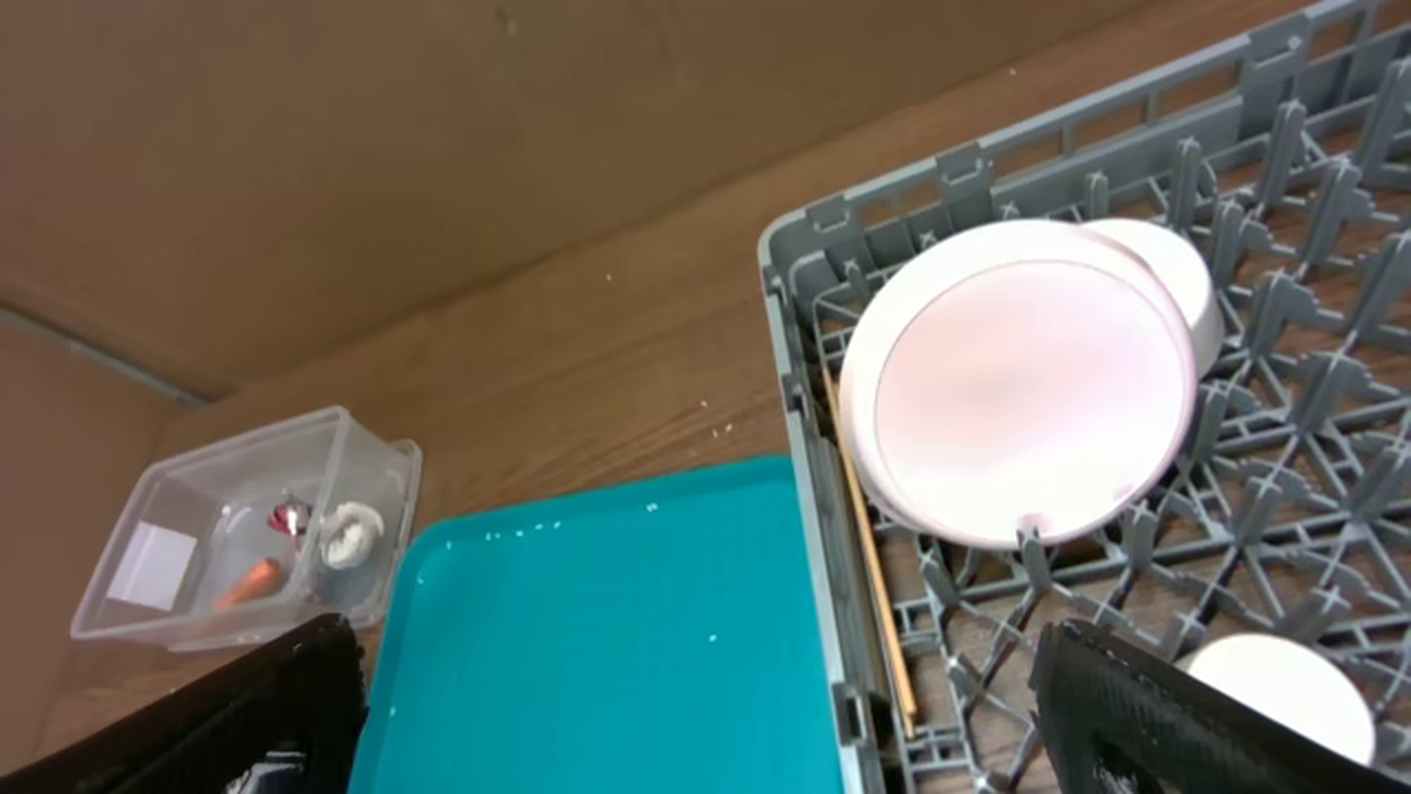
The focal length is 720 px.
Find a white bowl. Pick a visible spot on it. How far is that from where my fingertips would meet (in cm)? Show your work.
Where the fingertips would meet: pixel (697, 657), depth ≈ 9.5 cm
White bowl: pixel (1017, 387), depth ≈ 36.5 cm
Forward = object depth − fingertip depth = 36.5 − 9.5 = 27.0 cm
Right of the fingertips ≈ 16.3 cm
Down from the fingertips ≈ -3.9 cm
Total distance = √(forward² + right² + down²) = √(27.0² + 16.3² + (-3.9)²) = 31.8 cm
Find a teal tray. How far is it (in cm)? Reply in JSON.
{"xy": [600, 658], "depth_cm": 53.4}
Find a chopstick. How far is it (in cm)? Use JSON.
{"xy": [905, 693], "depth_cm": 41.3}
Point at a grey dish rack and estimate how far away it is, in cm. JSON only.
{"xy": [1262, 543], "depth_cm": 38.1}
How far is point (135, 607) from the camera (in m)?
0.731
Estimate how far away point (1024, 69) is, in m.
0.624
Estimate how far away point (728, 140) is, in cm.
68.7
